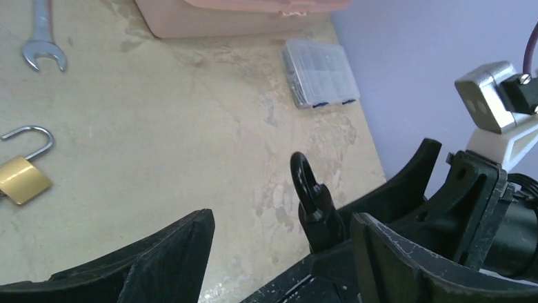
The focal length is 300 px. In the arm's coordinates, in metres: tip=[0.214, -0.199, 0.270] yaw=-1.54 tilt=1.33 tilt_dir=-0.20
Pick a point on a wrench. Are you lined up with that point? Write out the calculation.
Wrench: at (39, 47)
Spot straight below the gripper: (122, 257)
Offset right in the image ≈ -0.126 m
Offset up in the image ≈ 0.201 m
Image right, in the arm's axes = (cos(yaw), sin(yaw)) = (cos(-1.54), sin(-1.54)) = (0.031, -1.000)
Image up, in the arm's axes = (-sin(yaw), cos(yaw)) = (1.000, 0.031)
Move = offset right · image right + offset up · image up = -0.126 · (0.031, -1.000) + 0.201 · (1.000, 0.031) = (0.197, 0.132) m
Goal = tip + move = (0.214, -0.199) + (0.197, 0.132) = (0.411, -0.067) m
Distance to move = √(0.197² + 0.132²) = 0.237 m
Lined up (within 0.02 m)? 0.237 ≥ 0.02, so no
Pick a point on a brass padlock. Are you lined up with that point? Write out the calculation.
Brass padlock: at (25, 182)
Spot straight below the gripper: (122, 257)
Offset right in the image ≈ -0.098 m
Offset up in the image ≈ 0.057 m
Image right, in the arm's axes = (cos(yaw), sin(yaw)) = (cos(-1.54), sin(-1.54)) = (0.031, -1.000)
Image up, in the arm's axes = (-sin(yaw), cos(yaw)) = (1.000, 0.031)
Move = offset right · image right + offset up · image up = -0.098 · (0.031, -1.000) + 0.057 · (1.000, 0.031) = (0.054, 0.100) m
Goal = tip + move = (0.214, -0.199) + (0.054, 0.100) = (0.268, -0.099) m
Distance to move = √(0.054² + 0.100²) = 0.114 m
Lined up (within 0.02 m)? 0.114 ≥ 0.02, so no
